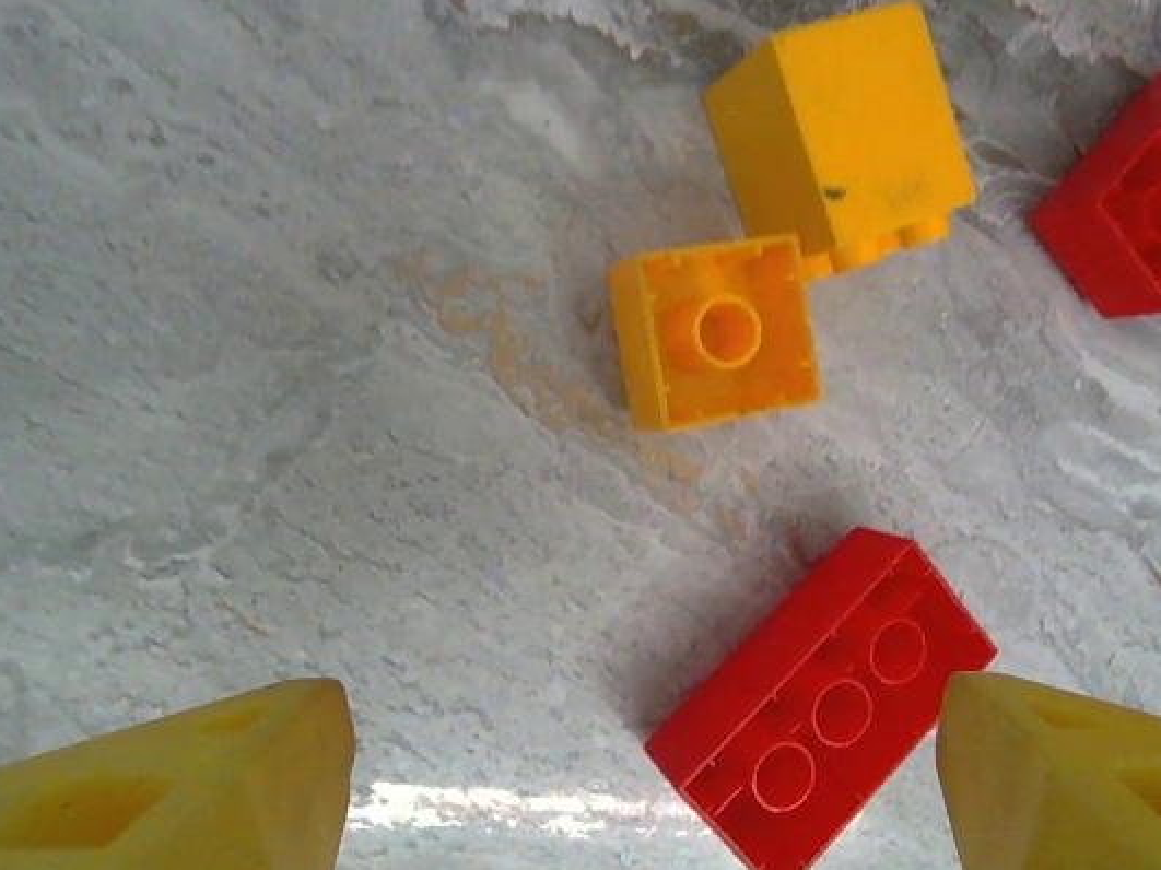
If a hook dragged the yellow brick at [840, 143] horizontally until it reached the nearer side edge of the picture, would it move right or left?
Answer: right
Compared with the spot now at the image centre, does the red lego at [825, 700] slip out of the picture later or earlier when the camera turns right?
Answer: later
